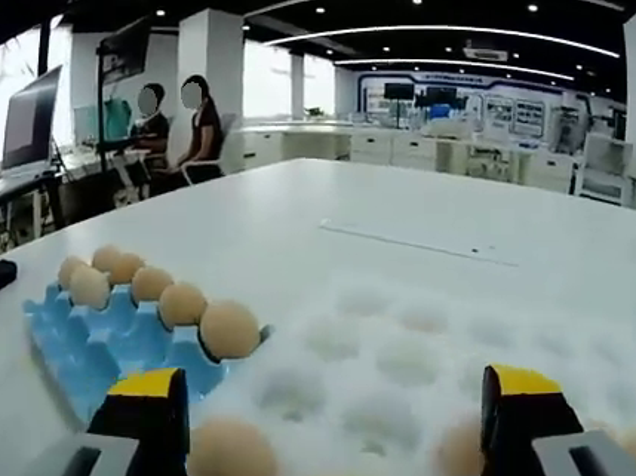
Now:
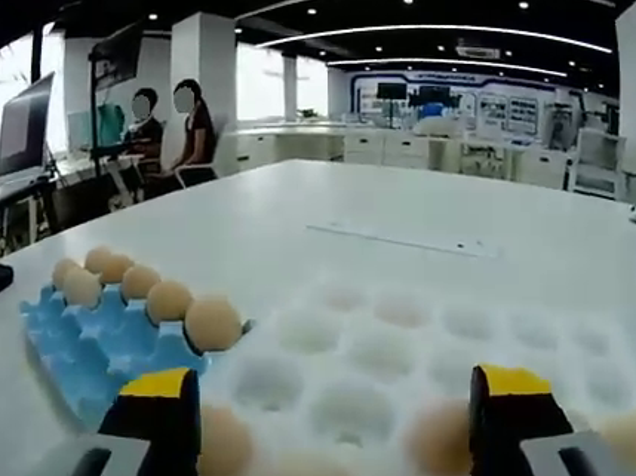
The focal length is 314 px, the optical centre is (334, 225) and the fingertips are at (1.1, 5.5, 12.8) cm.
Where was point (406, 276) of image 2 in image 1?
[422, 280]
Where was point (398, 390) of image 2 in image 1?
[422, 399]
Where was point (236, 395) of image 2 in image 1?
[256, 404]
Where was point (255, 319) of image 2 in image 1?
[273, 325]
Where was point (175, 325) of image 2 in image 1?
[190, 330]
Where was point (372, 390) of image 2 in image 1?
[396, 399]
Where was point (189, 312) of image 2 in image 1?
[203, 316]
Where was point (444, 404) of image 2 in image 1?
[469, 412]
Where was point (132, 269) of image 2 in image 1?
[143, 269]
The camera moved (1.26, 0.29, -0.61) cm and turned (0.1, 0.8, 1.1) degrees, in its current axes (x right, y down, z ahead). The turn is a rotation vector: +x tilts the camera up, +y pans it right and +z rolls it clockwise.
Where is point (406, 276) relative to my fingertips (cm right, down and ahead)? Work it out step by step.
In image 1: (422, 280)
Lens distortion: too large to triangulate
Depth ≈ 34.4 cm
Right of the camera ≈ 8.2 cm
Down from the camera ≈ 5.7 cm
From the fingertips = (right, down, depth) - fingertips = (8.2, 5.7, 34.4) - (1.1, 5.5, 12.8) = (7.1, 0.2, 21.6) cm
Would closing now pinch that exact spot? no
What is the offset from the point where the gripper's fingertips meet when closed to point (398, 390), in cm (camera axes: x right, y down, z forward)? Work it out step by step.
In image 1: (422, 399)
Lens distortion: too large to triangulate
Depth ≈ 15.6 cm
Right of the camera ≈ 3.6 cm
Down from the camera ≈ 9.3 cm
From the fingertips = (right, down, depth) - fingertips = (3.6, 9.3, 15.6) - (1.1, 5.5, 12.8) = (2.5, 3.8, 2.8) cm
Would closing now pinch that exact spot? no
